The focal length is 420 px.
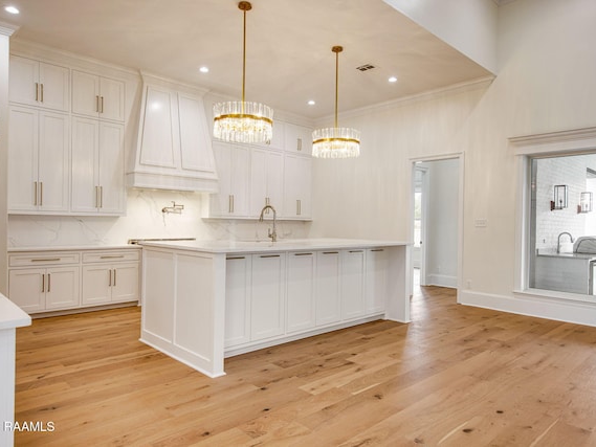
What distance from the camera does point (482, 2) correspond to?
17.6ft

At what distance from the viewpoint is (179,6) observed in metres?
3.92

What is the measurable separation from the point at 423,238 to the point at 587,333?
3524 mm

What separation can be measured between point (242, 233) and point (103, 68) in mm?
3316

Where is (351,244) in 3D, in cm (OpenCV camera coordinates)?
(55, 21, 426)

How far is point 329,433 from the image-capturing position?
7.38 feet

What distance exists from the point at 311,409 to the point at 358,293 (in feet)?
7.10

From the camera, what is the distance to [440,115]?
6227mm

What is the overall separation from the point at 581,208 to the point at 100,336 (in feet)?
18.4

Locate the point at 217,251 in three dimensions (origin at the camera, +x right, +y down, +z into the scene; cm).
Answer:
(-58, 20, 300)

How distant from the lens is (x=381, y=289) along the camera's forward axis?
4.89 meters

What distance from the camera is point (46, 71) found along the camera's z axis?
4953 millimetres

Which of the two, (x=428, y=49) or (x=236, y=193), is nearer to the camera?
(x=428, y=49)

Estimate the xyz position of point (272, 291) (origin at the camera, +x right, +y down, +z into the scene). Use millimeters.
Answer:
(-223, 603, 3685)

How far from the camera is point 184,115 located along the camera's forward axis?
19.8ft

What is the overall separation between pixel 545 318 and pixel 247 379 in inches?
159

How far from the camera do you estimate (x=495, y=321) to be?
195 inches

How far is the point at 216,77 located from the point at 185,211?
6.81ft

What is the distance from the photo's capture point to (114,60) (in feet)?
17.3

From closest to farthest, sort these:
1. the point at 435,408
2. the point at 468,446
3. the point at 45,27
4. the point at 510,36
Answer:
1. the point at 468,446
2. the point at 435,408
3. the point at 45,27
4. the point at 510,36

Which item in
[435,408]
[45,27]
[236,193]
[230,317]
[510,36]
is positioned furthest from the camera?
[236,193]

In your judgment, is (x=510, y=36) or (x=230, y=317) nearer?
(x=230, y=317)

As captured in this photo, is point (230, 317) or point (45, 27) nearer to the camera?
point (230, 317)
